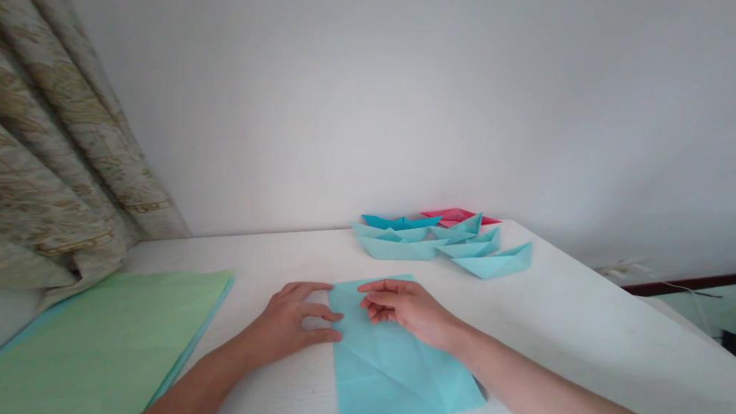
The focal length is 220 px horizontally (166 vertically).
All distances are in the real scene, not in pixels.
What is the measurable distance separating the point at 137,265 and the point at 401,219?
56.3 centimetres

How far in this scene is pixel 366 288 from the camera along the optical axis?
1.094 ft

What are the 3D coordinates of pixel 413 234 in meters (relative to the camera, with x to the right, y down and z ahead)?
(0.098, 0.079, 0.493)

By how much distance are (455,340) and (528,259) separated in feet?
0.968

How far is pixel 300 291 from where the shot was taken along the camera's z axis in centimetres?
31.4

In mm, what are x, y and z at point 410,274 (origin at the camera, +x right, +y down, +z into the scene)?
(76, 160, 405)

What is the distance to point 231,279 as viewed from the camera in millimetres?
382

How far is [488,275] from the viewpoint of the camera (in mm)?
406

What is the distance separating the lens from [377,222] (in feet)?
1.802

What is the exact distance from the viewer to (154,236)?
18.18 inches

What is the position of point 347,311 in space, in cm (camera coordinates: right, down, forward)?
(-3.1, 20.3, 32.8)

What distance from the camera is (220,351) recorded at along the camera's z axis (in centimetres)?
23.1

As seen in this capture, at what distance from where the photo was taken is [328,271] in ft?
1.353

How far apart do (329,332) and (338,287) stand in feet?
0.309

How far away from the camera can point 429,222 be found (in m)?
0.541

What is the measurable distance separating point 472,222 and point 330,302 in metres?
0.374
